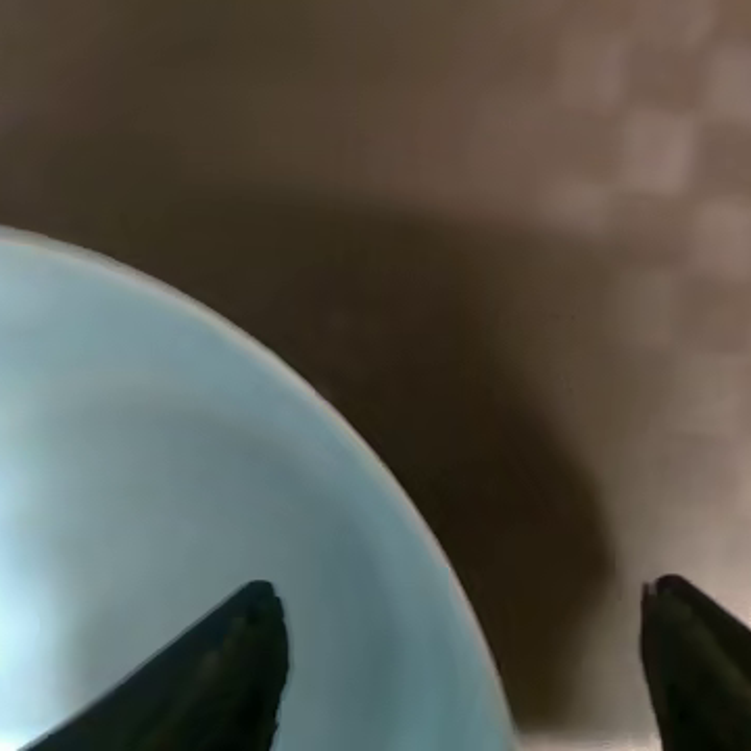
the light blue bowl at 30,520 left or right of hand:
Left
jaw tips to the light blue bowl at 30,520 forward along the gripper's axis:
0.5 in
